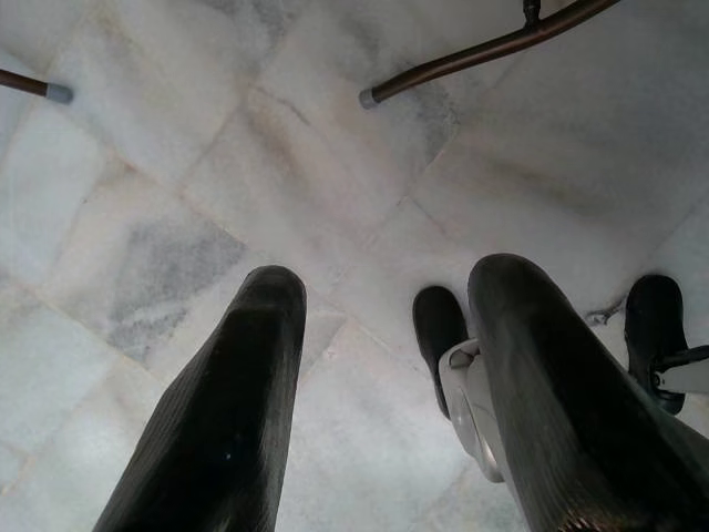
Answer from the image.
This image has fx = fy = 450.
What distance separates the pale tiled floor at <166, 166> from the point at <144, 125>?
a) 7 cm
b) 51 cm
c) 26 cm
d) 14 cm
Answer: a)
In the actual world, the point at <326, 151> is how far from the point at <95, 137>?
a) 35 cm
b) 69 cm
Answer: a)
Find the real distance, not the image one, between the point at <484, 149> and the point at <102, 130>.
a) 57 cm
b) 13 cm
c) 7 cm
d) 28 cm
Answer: a)
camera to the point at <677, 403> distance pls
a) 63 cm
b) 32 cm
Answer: a)
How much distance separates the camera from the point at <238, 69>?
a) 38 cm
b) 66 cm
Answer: b)
